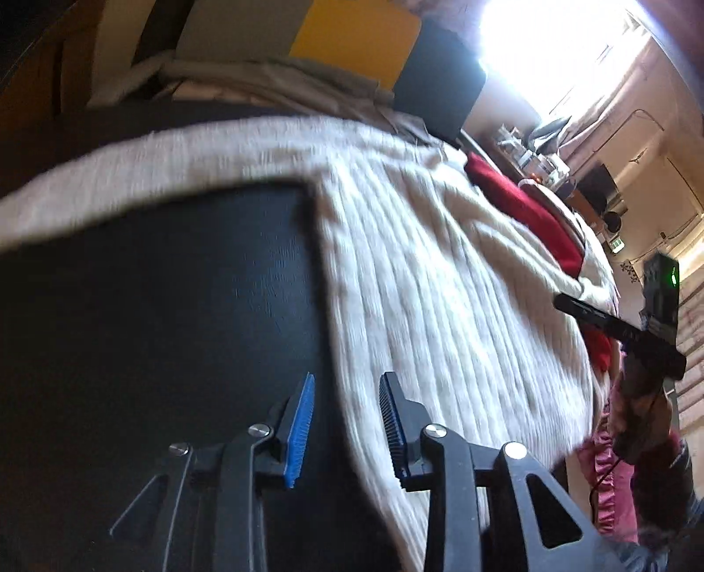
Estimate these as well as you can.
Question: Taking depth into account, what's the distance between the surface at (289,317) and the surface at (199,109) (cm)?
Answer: about 33.9 cm

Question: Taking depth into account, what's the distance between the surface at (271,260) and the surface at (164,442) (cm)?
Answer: about 13.9 cm

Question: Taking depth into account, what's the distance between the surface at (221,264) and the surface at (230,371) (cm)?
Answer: about 7.4 cm

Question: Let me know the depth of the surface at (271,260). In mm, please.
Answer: about 187 mm

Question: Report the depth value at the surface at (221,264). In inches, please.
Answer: about 6.7 in

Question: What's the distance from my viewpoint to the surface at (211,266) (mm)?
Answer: about 166 mm

